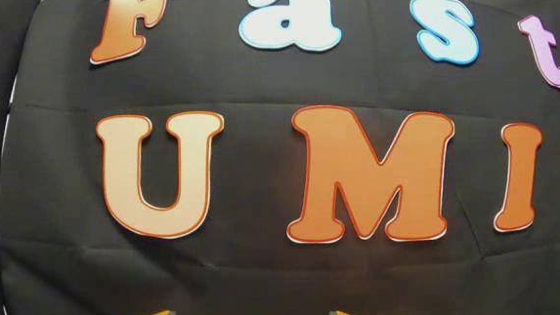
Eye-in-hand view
The camera sees the point at 450,303 at a depth of 628 millimeters.
The camera sees the point at 294,245 at a depth of 645 millimeters.
The camera sees the point at 307,167 at a depth of 646 millimeters.
